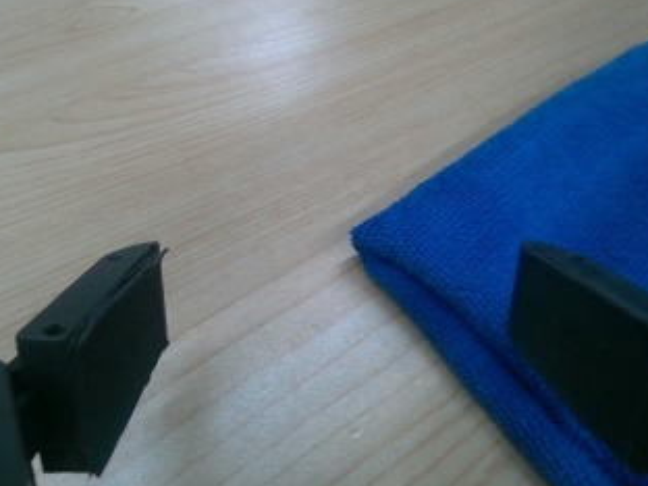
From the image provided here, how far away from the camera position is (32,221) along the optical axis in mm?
139

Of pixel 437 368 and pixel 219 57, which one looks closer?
pixel 437 368

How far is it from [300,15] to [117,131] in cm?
10.3

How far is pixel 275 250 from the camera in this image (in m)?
0.14

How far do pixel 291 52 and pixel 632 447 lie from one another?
0.583 feet

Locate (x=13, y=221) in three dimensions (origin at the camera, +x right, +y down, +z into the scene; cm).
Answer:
(-10.1, -0.7, 13.8)

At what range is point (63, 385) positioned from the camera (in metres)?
0.06

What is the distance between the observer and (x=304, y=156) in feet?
0.54

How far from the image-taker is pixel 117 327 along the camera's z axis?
0.07 m

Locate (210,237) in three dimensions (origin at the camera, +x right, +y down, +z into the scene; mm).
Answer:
(-37, -2, 143)

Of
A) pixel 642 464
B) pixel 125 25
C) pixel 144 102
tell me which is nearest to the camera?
pixel 642 464

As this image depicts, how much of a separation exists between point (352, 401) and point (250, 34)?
16.1cm

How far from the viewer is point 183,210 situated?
147 mm

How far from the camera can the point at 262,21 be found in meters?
0.20

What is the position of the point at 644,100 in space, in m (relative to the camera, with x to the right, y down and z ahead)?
(0.114, -0.051, 0.168)

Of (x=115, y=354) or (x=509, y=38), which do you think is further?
(x=509, y=38)

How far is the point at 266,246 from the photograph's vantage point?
0.14m

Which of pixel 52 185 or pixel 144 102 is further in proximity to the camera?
pixel 144 102

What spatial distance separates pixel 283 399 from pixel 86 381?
0.07m

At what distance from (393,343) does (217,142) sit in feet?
0.31

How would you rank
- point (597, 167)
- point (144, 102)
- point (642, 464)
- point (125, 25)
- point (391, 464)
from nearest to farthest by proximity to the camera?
point (642, 464)
point (391, 464)
point (597, 167)
point (144, 102)
point (125, 25)

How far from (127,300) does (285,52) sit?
0.496ft

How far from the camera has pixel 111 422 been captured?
0.225ft
